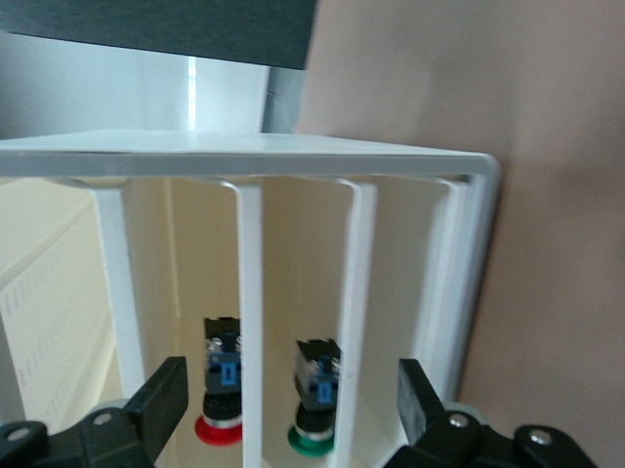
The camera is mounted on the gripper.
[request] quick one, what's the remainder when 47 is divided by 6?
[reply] The remainder is 5.
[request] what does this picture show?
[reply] A black two-fingered gripper over a white divided bin holding two push-button switches, one red and one green.
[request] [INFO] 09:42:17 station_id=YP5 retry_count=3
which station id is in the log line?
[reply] YP5
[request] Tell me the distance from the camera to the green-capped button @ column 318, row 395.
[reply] The camera is 27.9 centimeters from the green-capped button @ column 318, row 395.
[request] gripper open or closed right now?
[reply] open
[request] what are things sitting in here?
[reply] a white bin with dividers
